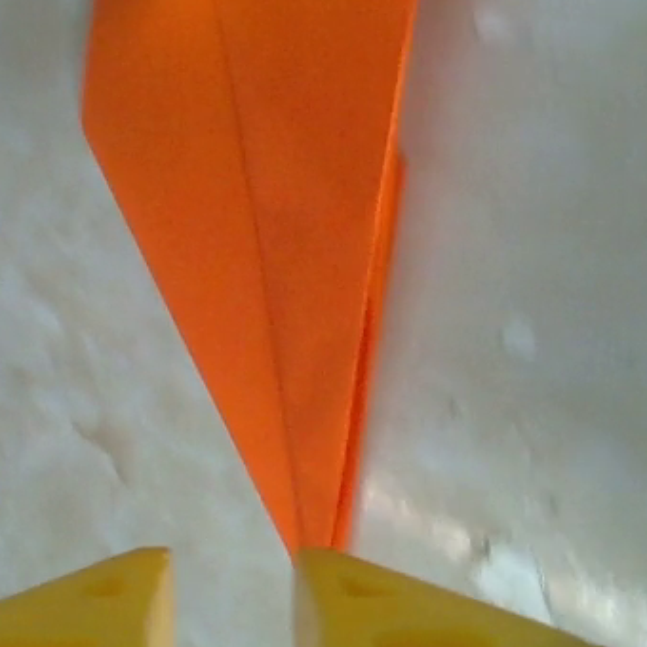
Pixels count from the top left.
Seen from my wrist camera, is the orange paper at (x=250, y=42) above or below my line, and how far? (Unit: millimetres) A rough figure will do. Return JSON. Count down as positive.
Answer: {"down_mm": -52}
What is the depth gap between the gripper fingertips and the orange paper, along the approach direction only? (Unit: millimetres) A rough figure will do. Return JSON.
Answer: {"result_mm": 106}
